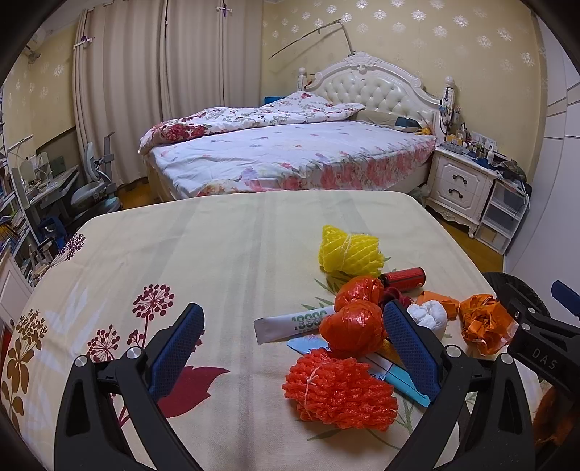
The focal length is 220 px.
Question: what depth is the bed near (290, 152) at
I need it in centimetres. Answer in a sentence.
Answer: It's 69.5 cm away.

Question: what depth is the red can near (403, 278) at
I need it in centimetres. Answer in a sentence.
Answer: It's 21.4 cm away.

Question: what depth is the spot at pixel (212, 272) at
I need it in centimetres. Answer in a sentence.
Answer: It's 25.4 cm away.

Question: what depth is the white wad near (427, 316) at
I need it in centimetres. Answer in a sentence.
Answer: It's 15.9 cm away.

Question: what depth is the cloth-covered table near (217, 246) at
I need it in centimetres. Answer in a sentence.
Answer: It's 29.2 cm away.

